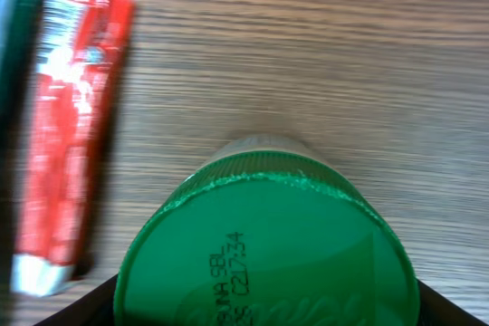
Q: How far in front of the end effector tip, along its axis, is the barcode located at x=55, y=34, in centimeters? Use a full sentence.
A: For the fingertips to be even with the barcode located at x=55, y=34, the arm must advance 6 cm.
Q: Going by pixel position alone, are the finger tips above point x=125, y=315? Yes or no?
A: Yes.
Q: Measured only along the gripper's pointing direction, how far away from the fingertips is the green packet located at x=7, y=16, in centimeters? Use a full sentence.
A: The green packet located at x=7, y=16 lies ahead of the gripper tips, along the gripper axis, by 6 cm.
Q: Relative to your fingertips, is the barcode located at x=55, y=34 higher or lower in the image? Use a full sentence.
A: The barcode located at x=55, y=34 is higher in the image.
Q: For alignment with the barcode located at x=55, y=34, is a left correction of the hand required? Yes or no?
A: yes
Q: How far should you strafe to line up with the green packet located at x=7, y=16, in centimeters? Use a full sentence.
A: The left/right displacement of the green packet located at x=7, y=16 relative to the tool tip is 11 cm to the left.
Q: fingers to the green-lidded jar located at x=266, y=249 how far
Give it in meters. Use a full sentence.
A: Measured at the fingertips, my distance to the green-lidded jar located at x=266, y=249 is 0.04 m.
